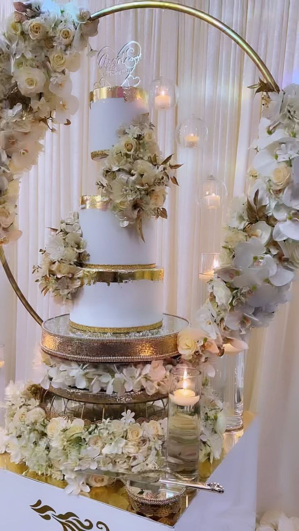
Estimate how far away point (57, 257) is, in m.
1.168
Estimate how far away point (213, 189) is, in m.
1.756
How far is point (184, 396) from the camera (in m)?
1.000
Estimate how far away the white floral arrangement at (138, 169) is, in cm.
108.9
